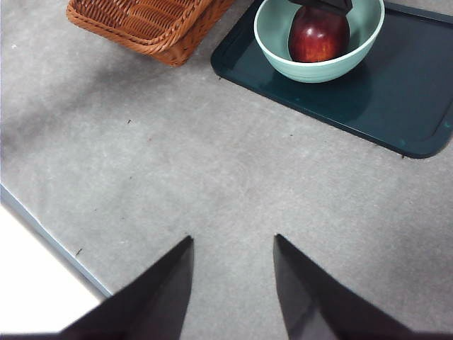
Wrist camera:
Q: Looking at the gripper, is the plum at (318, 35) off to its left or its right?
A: right
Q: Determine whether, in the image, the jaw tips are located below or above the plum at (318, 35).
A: below
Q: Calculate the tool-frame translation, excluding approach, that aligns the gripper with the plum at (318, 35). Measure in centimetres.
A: 8.1 cm to the right and 8.0 cm up
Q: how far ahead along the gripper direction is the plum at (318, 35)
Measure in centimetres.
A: 22.1 cm
